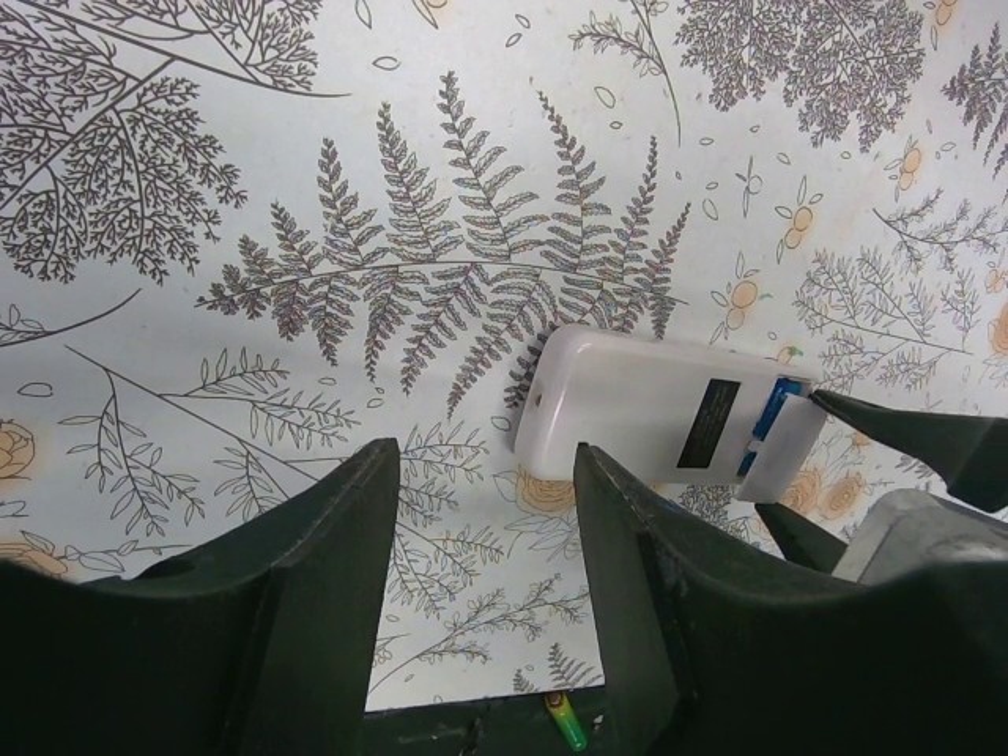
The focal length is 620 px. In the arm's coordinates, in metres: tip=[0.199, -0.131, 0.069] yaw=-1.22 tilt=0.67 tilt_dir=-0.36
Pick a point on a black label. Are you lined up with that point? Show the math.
Black label: pixel (718, 397)
Spot straight below the gripper: (409, 382)
Error right in the picture: about 0.112 m
Error up in the picture: about -0.019 m
Picture right, in the arm's axes = (cos(yaw), sin(yaw)) = (cos(-1.22), sin(-1.22)) = (0.344, -0.939)
Picture up, in the arm's axes = (-sin(yaw), cos(yaw)) = (0.939, 0.344)
Move = error right * picture right + error up * picture up = 0.112 * (0.344, -0.939) + (-0.019) * (0.939, 0.344) = (0.021, -0.112) m
Target = tip + move = (0.199, -0.131) + (0.021, -0.112) = (0.220, -0.243) m
Distance to move = sqrt(0.021^2 + (-0.112)^2) = 0.114 m
Lined up (within 0.02 m)? 0.114 >= 0.02, so no
